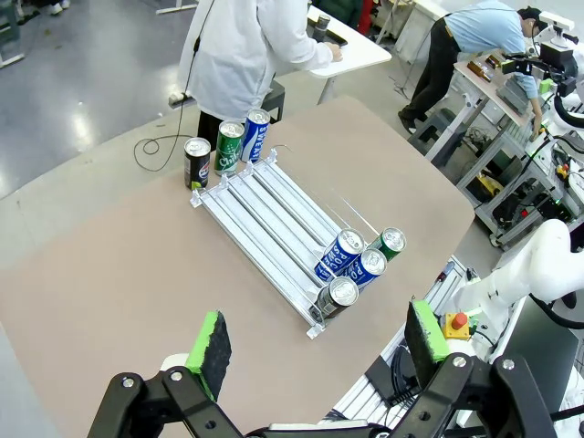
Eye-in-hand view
the rack @ (275, 209) distance from lens = 2.4 feet
the spot at pixel (474, 187) distance from lens = 7.4 feet
the spot at pixel (44, 171) distance from lens = 5.0 feet
the spot at pixel (328, 354) distance from lens = 2.0 feet
